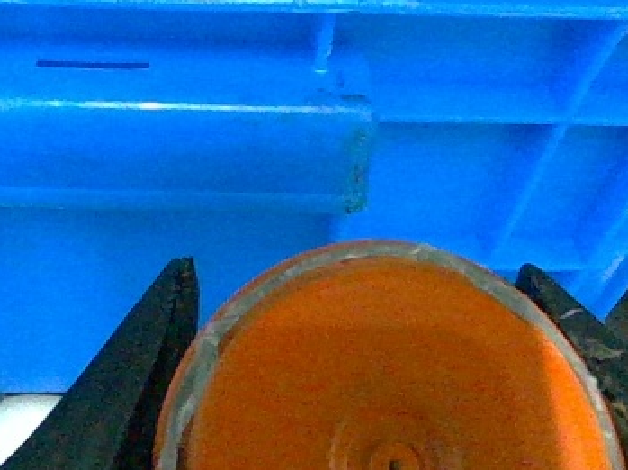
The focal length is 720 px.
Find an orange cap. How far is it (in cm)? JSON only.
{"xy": [391, 436], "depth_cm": 6.6}
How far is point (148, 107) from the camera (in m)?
0.128
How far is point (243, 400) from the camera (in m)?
0.066
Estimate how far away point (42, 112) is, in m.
0.126
